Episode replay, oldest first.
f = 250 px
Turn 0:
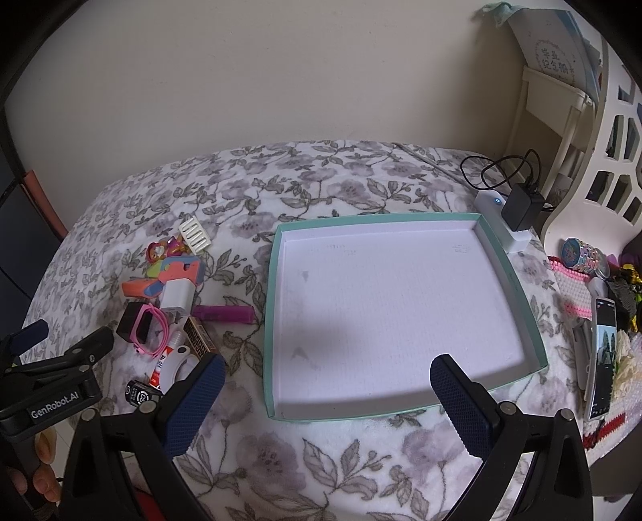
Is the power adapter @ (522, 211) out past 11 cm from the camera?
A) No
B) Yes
B) Yes
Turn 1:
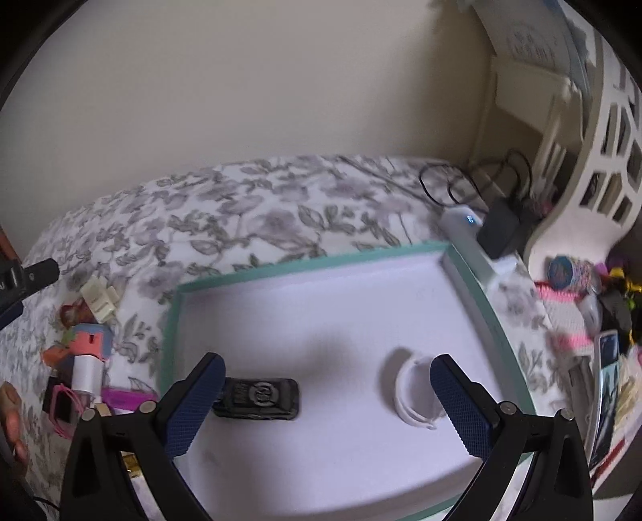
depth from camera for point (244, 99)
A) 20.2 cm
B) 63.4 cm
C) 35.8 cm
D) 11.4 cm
C) 35.8 cm
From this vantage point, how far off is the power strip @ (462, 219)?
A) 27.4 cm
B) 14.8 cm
A) 27.4 cm
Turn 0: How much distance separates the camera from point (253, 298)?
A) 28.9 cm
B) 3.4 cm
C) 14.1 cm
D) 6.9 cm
A) 28.9 cm
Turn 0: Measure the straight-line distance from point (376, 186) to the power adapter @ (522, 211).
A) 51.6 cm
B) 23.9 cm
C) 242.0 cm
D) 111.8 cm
B) 23.9 cm
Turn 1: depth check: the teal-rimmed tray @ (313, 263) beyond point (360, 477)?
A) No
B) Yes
B) Yes
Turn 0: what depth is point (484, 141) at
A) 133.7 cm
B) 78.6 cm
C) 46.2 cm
C) 46.2 cm
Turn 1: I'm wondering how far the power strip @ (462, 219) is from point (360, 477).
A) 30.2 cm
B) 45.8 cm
A) 30.2 cm
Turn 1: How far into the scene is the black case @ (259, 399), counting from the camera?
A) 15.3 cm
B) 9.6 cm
A) 15.3 cm
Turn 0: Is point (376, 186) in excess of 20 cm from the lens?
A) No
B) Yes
B) Yes
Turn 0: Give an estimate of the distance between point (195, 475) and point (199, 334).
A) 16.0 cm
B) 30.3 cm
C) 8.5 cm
A) 16.0 cm
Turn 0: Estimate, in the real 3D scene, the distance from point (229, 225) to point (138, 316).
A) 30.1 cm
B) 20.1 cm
B) 20.1 cm
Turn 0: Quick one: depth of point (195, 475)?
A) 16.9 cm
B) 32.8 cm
A) 16.9 cm
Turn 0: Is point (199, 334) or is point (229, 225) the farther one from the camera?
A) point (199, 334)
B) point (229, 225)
B) point (229, 225)
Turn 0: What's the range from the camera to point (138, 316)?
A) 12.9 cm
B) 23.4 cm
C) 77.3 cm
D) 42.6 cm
B) 23.4 cm
